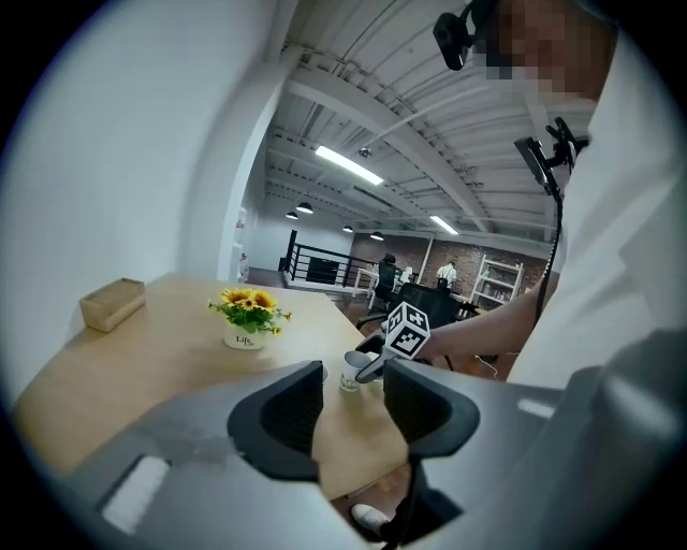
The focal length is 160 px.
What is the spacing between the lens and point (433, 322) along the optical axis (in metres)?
1.00

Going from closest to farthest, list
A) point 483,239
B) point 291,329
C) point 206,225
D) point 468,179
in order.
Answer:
point 291,329 → point 206,225 → point 468,179 → point 483,239

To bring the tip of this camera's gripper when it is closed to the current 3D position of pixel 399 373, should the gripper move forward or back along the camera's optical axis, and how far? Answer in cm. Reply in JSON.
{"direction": "back", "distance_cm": 2.0}

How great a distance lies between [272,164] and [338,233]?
271.7cm

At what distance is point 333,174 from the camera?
3.35 m

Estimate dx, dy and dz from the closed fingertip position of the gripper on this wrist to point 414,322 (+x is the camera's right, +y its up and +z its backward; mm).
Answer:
(118, -31, -175)

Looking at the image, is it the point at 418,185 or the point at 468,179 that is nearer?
the point at 468,179

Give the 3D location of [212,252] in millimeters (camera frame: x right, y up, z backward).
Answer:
(-982, 178, -974)

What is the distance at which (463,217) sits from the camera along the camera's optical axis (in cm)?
314.0

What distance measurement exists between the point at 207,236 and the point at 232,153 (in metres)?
0.62

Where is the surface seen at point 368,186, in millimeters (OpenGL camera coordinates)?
(498, 2122, -3469)

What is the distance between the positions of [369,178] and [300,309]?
2.34 metres

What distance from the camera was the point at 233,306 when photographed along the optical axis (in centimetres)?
38.0

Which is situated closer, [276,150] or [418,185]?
[276,150]

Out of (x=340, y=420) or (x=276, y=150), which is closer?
(x=340, y=420)

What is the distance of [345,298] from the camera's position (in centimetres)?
367.5

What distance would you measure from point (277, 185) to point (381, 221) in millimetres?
3433

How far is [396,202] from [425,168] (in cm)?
192.6

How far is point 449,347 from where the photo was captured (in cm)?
28.9

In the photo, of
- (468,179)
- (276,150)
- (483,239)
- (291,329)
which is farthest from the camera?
(483,239)

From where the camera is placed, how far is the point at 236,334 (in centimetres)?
37.7

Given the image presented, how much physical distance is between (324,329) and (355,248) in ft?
14.71

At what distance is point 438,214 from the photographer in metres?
3.74

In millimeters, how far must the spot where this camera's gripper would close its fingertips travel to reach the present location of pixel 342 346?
492

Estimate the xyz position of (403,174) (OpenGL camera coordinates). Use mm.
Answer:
(1091, 2019, -2780)

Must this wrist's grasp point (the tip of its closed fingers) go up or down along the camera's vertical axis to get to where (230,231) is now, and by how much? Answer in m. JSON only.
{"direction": "up", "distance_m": 0.447}

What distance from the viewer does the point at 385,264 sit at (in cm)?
292.0
